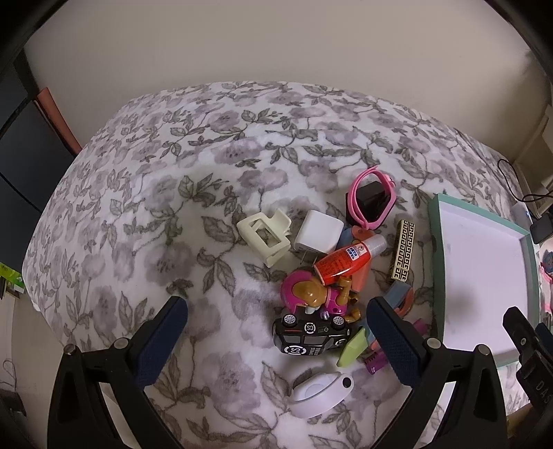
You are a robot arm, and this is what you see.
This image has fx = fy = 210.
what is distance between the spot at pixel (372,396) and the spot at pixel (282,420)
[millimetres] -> Just about 97mm.
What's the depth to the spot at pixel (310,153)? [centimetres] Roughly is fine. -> Around 30cm.
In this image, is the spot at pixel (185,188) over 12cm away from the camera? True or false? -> True.
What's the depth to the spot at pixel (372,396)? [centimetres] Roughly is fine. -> Roughly 16cm from the viewpoint.
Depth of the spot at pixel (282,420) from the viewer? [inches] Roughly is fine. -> That's 6in.
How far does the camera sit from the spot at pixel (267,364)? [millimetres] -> Maybe 185mm.
